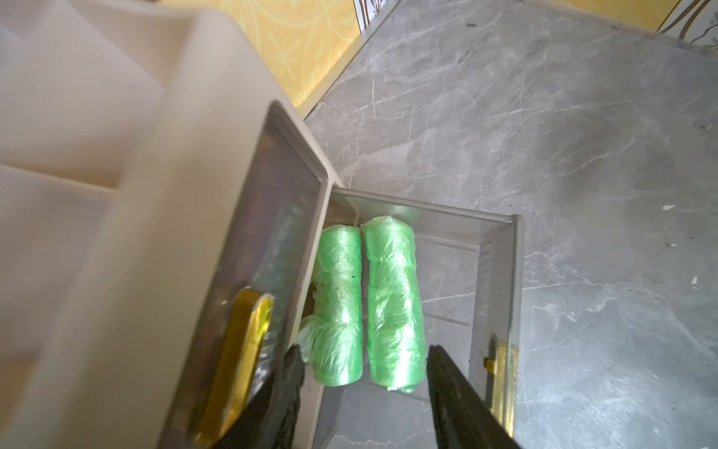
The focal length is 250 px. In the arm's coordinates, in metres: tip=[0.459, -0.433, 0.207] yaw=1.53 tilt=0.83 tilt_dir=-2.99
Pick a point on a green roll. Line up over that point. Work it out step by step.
Green roll: at (397, 342)
Going straight down, the gripper lands at: (384, 340)
Offset right in the image ≈ 0.008 m
Offset up in the image ≈ -0.001 m
Image right, in the arm's axes = (cos(yaw), sin(yaw)) = (cos(1.53), sin(1.53)) = (0.041, 0.999)
Image up, in the arm's axes = (-sin(yaw), cos(yaw)) = (-0.999, 0.041)
Move = offset right × image right + offset up × image up = 0.008 × (0.041, 0.999) + (-0.001) × (-0.999, 0.041) = (0.001, 0.008) m
New position = tip + move = (0.459, -0.433) + (0.001, 0.008) = (0.460, -0.425) m
Distance to move = √(0.001² + 0.008²) = 0.008 m
Already lined up (within 0.02 m)? 0.008 < 0.02, so yes
